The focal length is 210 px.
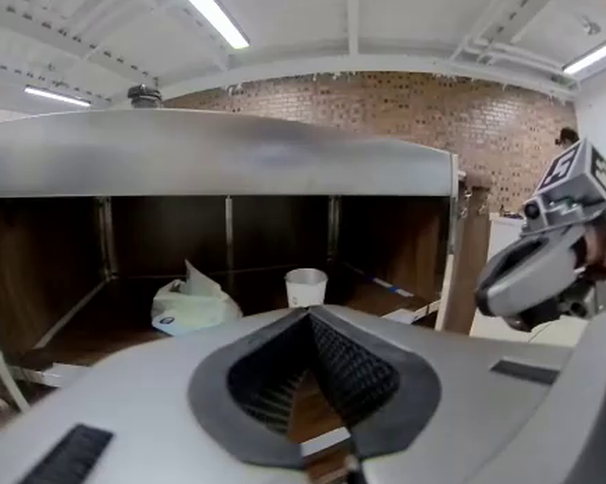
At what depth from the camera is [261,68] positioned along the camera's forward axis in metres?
1.99

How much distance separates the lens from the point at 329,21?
1.41 m

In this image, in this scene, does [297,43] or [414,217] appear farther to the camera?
[297,43]

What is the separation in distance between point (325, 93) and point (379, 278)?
2284 millimetres

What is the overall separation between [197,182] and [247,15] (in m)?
2.46

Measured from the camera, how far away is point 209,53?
5.428 feet

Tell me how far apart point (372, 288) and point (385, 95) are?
7.677 feet

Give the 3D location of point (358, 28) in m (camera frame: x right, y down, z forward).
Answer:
(0.618, -2.193, 1.478)

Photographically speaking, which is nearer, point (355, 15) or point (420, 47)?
point (355, 15)

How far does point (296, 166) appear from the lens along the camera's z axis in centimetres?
20.4

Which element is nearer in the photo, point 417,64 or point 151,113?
point 151,113

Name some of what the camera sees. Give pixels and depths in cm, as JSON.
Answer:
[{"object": "brick wall", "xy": [399, 103], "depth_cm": 190.6}]

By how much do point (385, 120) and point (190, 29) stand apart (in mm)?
2276

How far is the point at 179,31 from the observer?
1.34m

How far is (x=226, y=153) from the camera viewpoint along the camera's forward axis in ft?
0.57

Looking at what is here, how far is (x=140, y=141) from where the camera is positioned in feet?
0.45

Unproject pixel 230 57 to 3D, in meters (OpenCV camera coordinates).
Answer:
(-0.928, -2.324, 1.961)

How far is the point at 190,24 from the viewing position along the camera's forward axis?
47.42 inches
